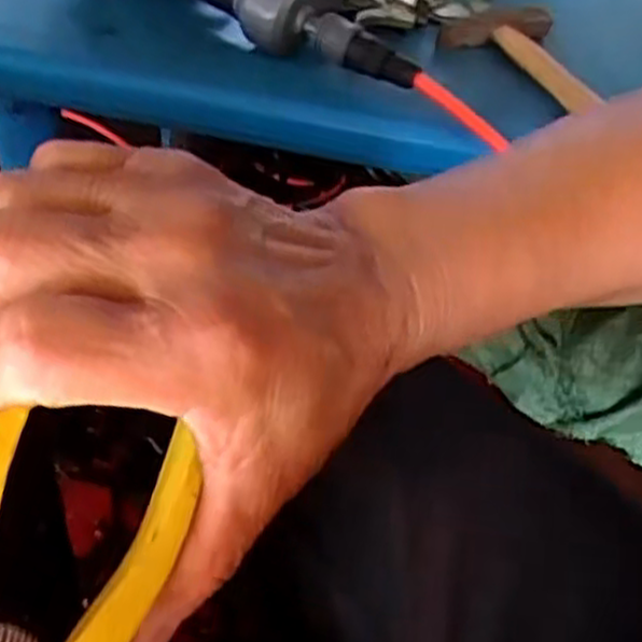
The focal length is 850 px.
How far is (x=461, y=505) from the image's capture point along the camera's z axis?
1.391ft

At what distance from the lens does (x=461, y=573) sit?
0.409 meters

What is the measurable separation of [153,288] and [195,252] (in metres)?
0.013

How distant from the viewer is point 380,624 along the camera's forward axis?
0.419 m

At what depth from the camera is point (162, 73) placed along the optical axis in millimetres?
563

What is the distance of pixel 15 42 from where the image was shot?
0.564 m

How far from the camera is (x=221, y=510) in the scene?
200 mm

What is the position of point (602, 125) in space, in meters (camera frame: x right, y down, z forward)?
(0.090, -0.062, 0.273)

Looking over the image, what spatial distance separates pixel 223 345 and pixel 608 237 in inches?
5.45

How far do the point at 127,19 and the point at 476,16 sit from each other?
256 millimetres

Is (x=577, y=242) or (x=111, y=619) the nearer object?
(x=111, y=619)

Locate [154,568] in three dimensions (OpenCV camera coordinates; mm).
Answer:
(-37, 55, 188)

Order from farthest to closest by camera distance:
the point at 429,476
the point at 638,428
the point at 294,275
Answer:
the point at 638,428, the point at 429,476, the point at 294,275

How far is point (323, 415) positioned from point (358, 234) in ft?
0.176

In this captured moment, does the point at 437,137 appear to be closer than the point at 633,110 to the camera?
No

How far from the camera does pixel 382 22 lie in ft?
2.004

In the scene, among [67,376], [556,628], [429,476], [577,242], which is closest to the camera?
[67,376]

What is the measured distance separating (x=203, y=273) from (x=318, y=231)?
0.057 meters

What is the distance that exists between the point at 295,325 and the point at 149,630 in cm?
7.8

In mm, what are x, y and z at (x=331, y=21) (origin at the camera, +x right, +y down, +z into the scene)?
(7, -196, 549)

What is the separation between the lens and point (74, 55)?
1.844 feet

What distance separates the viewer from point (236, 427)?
0.194 metres

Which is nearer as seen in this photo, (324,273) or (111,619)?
(111,619)
